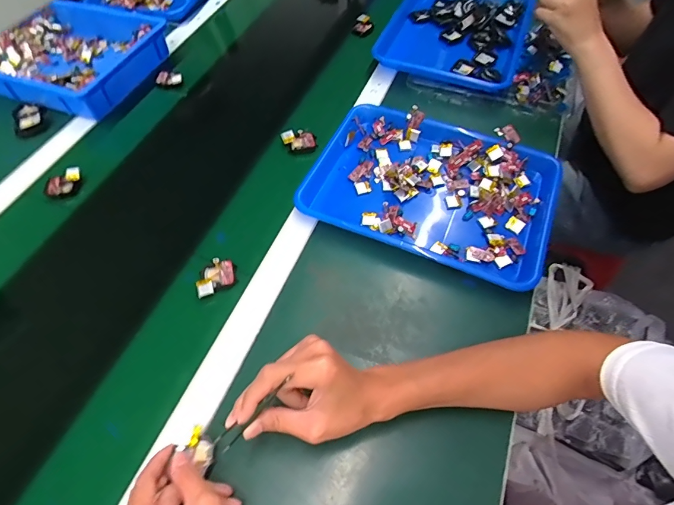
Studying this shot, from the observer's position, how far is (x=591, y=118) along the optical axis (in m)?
0.62

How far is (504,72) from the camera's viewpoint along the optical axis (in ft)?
2.44

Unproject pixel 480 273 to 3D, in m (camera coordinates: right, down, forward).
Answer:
(0.174, 0.026, 0.496)

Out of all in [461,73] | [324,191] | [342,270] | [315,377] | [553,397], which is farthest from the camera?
[461,73]

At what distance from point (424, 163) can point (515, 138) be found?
0.14m

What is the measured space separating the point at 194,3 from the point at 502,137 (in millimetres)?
717

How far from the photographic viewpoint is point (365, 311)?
501mm

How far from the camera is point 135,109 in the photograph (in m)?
0.73

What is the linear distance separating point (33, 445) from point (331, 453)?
0.64 metres

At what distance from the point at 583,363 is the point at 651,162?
0.38m

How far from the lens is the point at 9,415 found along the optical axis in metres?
0.72

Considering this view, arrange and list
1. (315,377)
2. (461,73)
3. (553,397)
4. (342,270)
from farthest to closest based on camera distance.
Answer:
(461,73)
(342,270)
(553,397)
(315,377)

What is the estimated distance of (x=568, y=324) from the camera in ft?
2.46

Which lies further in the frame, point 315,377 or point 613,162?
point 613,162

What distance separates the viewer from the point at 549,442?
0.69 meters

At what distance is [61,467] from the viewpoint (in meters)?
0.40

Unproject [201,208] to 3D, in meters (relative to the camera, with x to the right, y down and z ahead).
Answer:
(-0.425, -0.137, 1.278)

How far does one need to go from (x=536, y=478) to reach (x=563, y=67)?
717mm

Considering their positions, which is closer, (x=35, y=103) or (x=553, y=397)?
(x=553, y=397)

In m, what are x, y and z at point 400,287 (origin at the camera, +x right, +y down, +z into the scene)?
(0.080, 0.044, 0.513)

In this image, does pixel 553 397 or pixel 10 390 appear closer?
pixel 553 397

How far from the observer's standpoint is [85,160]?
64.0 cm

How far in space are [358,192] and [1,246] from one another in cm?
50.1
